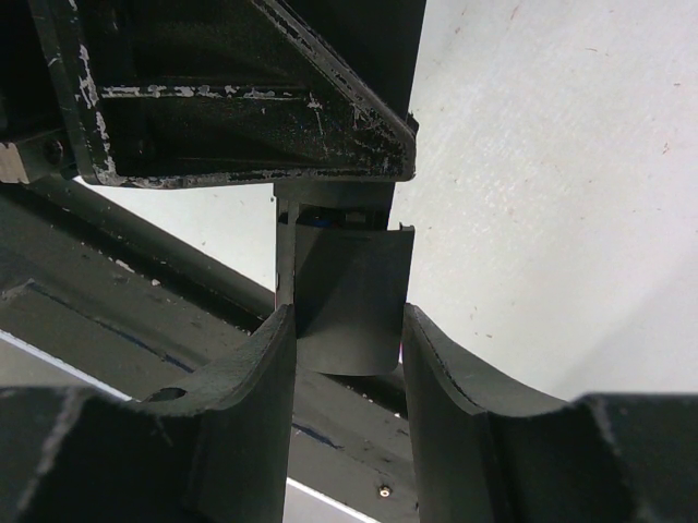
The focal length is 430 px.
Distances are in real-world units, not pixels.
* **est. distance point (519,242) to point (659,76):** 4.7 inches.
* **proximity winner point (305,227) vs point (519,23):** Point (305,227).
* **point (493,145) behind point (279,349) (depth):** 6.2 inches.
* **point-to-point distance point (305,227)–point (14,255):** 12.5 inches.
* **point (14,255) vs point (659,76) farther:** Point (14,255).
